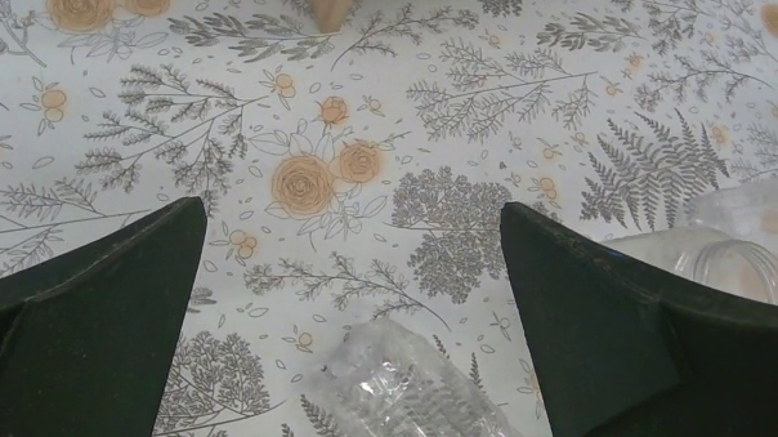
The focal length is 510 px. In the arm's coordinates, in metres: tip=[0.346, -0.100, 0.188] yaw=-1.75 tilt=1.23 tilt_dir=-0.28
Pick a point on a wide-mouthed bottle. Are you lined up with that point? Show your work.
Wide-mouthed bottle: pixel (740, 250)
Spot straight below the gripper: (275, 272)
Error right in the image ≈ 0.210 m
Error up in the image ≈ 0.006 m
Image right, in the arm's axes = (cos(yaw), sin(yaw)) = (cos(-1.75), sin(-1.75)) = (-0.178, -0.984)
Image up, in the arm's axes = (-sin(yaw), cos(yaw)) = (0.984, -0.178)
Move = error right * image right + error up * image up = 0.210 * (-0.178, -0.984) + 0.006 * (0.984, -0.178) = (-0.031, -0.208) m
Goal = tip + move = (0.346, -0.100) + (-0.031, -0.208) = (0.315, -0.308) m
Length of the move = sqrt((-0.031)^2 + (-0.208)^2) = 0.210 m
Lined up (within 0.02 m)? 0.210 >= 0.02, so no
